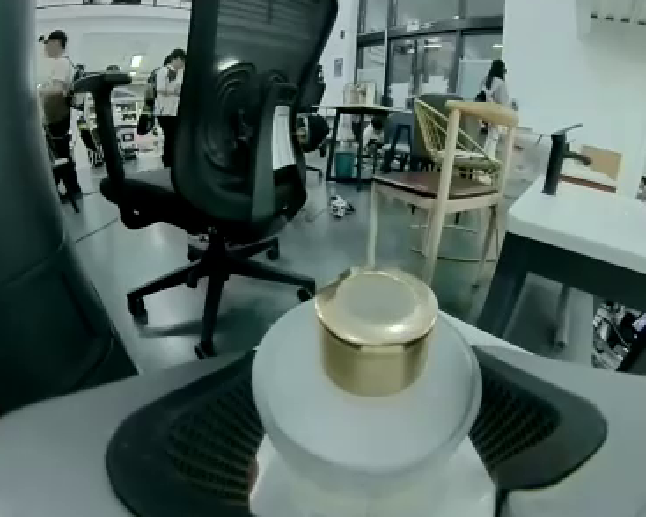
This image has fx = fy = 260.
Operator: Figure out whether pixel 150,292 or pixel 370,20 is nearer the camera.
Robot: Pixel 150,292.
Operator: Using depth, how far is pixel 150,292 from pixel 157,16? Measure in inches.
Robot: 209 in.
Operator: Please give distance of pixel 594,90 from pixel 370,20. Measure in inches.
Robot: 184 in.
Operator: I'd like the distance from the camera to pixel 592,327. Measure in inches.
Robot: 22 in.
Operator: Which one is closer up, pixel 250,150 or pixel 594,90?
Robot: Pixel 250,150.
